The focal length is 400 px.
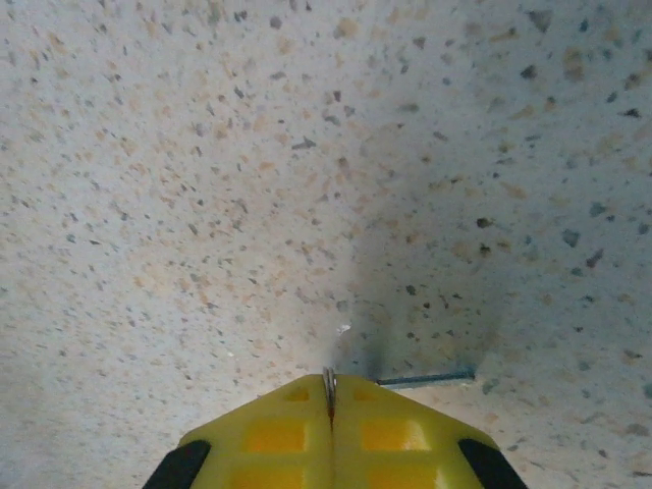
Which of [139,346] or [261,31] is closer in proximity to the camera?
[261,31]

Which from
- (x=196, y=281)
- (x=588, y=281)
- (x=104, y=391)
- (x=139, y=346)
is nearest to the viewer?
(x=588, y=281)

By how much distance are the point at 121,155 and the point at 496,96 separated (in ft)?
0.30

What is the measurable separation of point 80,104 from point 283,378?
93 millimetres

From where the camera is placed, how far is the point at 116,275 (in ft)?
0.43

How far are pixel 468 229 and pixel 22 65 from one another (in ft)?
0.40

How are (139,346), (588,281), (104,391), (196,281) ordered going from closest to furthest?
(588,281) → (196,281) → (139,346) → (104,391)

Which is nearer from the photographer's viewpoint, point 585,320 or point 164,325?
point 585,320

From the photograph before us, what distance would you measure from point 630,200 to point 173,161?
0.09 m

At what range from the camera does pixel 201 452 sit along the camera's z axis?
6.0 centimetres

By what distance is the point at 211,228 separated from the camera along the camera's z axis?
4.06 inches

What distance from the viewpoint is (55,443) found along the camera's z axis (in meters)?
0.23

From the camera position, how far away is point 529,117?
6.3 cm

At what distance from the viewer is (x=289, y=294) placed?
0.10 meters

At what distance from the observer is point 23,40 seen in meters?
0.10

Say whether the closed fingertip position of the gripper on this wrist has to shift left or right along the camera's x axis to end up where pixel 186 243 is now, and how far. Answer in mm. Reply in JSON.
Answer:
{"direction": "left", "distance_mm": 40}

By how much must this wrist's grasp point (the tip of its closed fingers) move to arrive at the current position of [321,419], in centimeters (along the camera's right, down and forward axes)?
(-0.2, -0.5, -2.3)

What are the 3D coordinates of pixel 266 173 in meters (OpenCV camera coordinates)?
(-0.014, -0.017, 0.089)

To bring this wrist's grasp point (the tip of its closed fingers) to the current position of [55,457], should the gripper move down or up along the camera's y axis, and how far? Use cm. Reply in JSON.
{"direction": "down", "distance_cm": 9.3}

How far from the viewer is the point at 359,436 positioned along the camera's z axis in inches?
2.61

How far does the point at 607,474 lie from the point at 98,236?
14.8cm

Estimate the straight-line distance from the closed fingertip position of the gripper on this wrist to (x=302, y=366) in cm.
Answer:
2.0

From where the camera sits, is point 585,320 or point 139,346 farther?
point 139,346

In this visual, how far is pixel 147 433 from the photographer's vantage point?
0.564 ft

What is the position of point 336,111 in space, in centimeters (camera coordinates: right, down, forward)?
(0.2, -2.6, 7.6)

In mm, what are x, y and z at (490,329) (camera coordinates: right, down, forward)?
(34, 17, 82)

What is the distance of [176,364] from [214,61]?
0.10 metres
